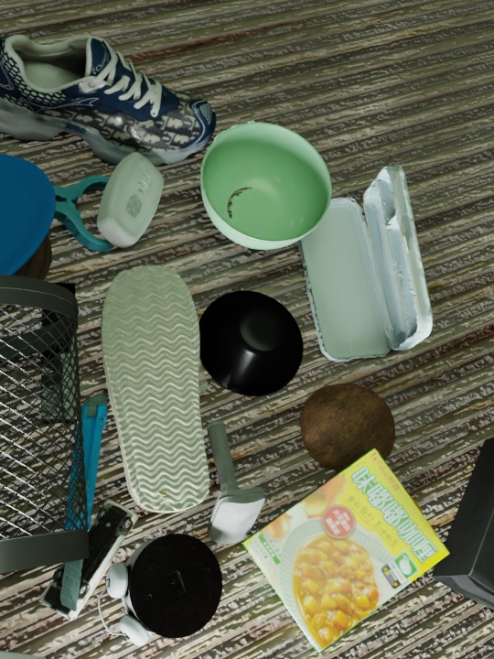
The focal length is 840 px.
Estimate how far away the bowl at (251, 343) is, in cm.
91.2
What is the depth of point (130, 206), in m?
0.904
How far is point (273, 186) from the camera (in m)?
0.916
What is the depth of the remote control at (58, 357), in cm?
86.4
